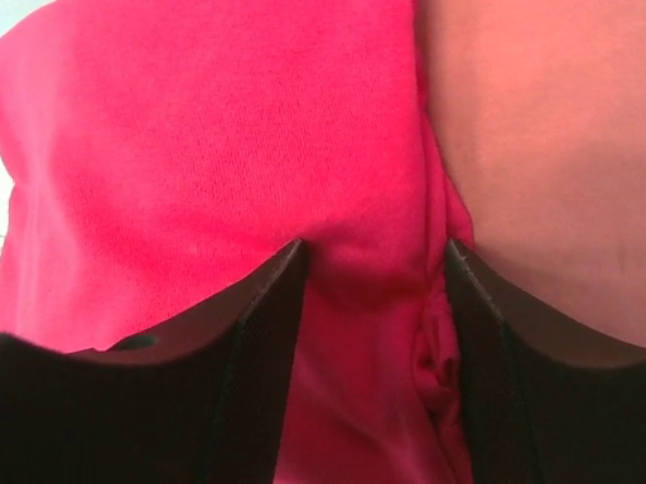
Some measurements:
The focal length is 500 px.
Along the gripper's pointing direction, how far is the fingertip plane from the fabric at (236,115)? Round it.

2 centimeters

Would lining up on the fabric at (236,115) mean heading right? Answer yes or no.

no

